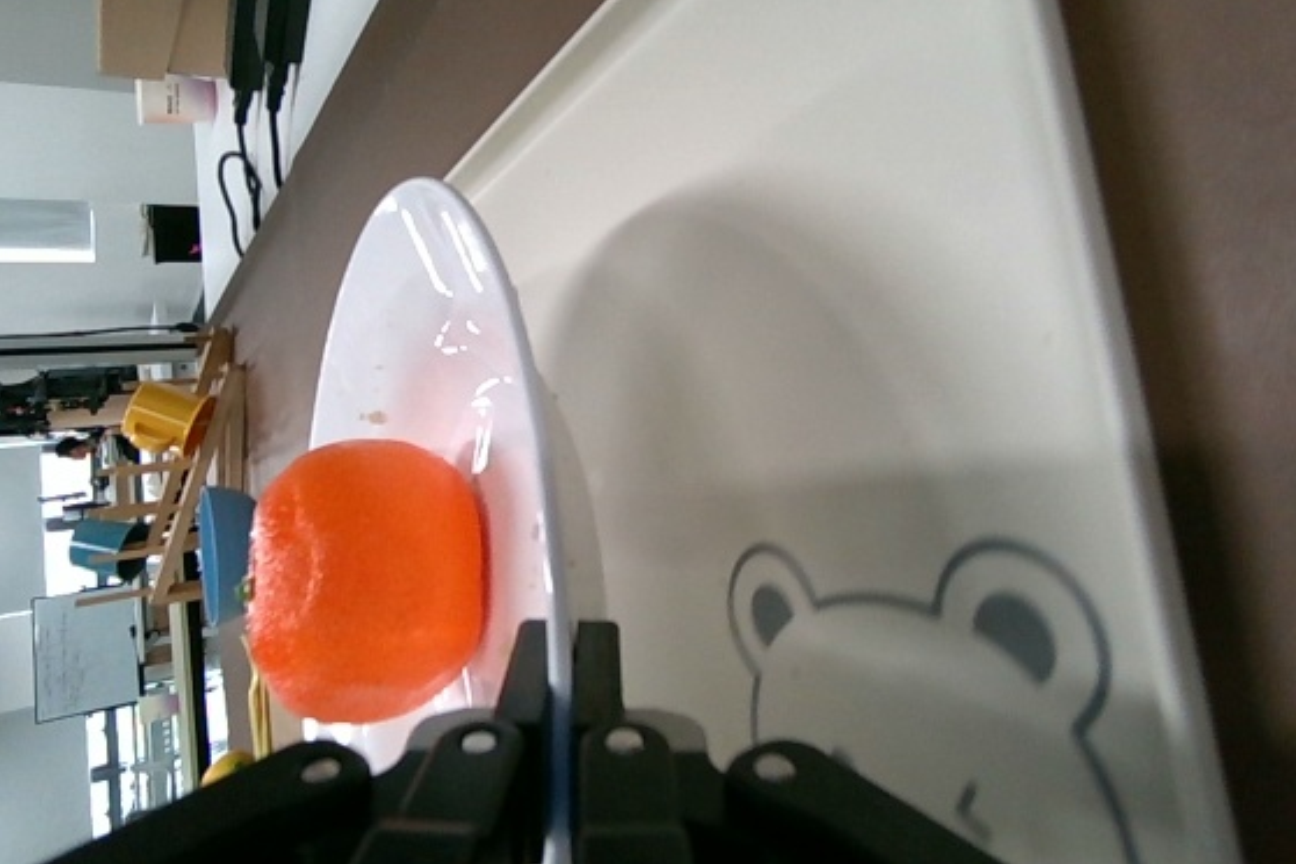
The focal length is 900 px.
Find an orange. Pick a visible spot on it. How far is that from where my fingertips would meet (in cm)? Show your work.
Where the fingertips would meet: pixel (576, 676), depth ≈ 16.4 cm
Orange: pixel (368, 537), depth ≈ 21.3 cm
Forward = object depth - fingertip depth = 21.3 - 16.4 = 4.9 cm
Right of the fingertips ≈ -5.3 cm
Down from the fingertips ≈ -1.5 cm
Distance = sqrt(forward^2 + right^2 + down^2) = sqrt(4.9^2 + (-5.3)^2 + (-1.5)^2) = 7.4 cm
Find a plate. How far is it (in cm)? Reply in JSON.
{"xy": [430, 368], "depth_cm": 24.6}
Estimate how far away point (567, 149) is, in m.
0.298
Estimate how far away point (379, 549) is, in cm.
21.3
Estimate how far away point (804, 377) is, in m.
0.209
